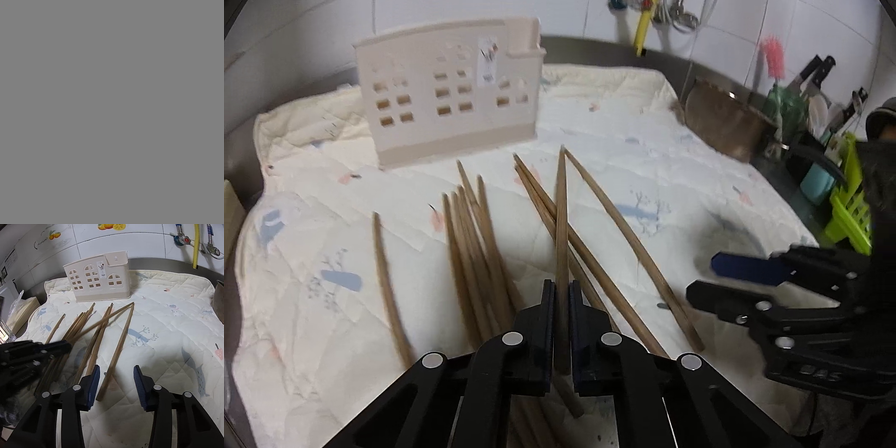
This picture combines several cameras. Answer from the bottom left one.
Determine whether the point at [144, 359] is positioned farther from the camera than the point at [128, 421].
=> yes
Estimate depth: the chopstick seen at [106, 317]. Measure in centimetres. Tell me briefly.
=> I'd estimate 24.6 cm.
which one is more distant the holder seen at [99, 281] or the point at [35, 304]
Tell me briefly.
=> The point at [35, 304] sits farther back.
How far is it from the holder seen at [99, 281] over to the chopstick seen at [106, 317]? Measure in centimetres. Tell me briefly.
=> Best guess: 12.3 cm.
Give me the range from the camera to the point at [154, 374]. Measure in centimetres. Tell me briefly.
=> About 13.8 cm from the camera.
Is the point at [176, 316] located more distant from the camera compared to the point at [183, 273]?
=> no
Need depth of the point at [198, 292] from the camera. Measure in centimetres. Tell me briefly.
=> Its depth is about 27.8 cm.
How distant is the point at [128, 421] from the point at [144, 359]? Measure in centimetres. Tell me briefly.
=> Estimated: 9.7 cm.
